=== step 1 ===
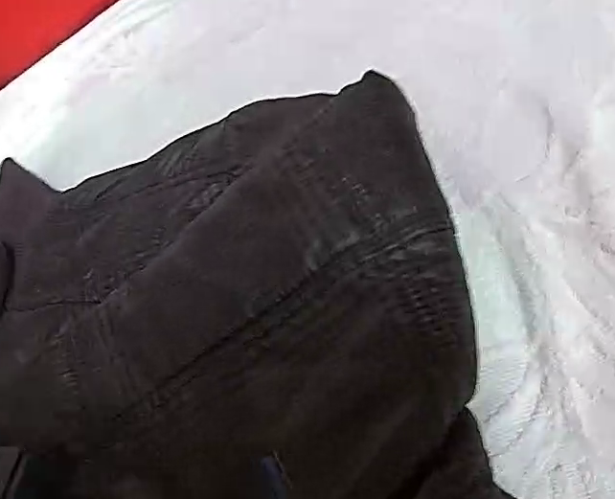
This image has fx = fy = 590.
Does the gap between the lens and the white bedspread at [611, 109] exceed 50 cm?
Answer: no
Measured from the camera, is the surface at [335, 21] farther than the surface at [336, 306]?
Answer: yes
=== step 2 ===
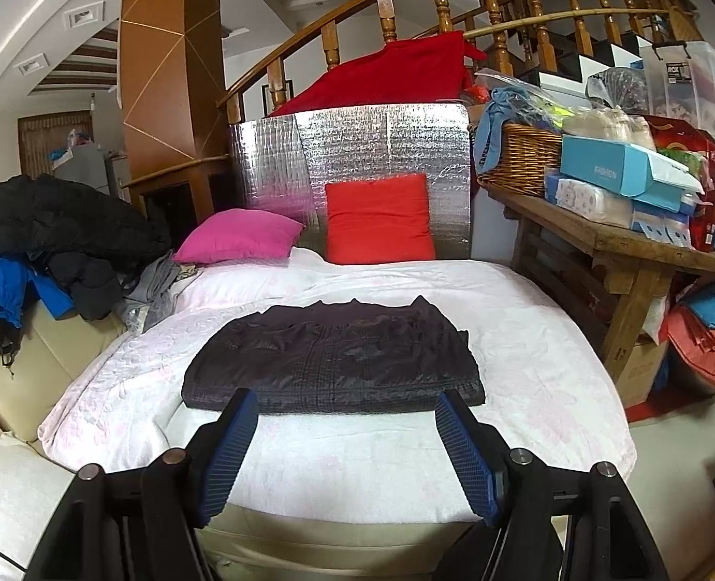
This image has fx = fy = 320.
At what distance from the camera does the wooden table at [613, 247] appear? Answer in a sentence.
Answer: Measured from the camera, the wooden table at [613, 247] is 48.4 cm away.
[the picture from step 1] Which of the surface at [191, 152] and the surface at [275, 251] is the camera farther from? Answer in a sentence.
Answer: Between the surface at [275, 251] and the surface at [191, 152], the one that lies farther from the camera is the surface at [191, 152].
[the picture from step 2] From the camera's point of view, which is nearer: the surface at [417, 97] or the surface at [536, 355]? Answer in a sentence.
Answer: Of the surface at [417, 97] and the surface at [536, 355], the one in front from the camera's view is the surface at [536, 355].
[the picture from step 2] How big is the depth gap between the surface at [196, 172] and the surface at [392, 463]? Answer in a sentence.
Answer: The distance from the camera to the surface at [196, 172] exceeds that to the surface at [392, 463] by 66.7 cm.
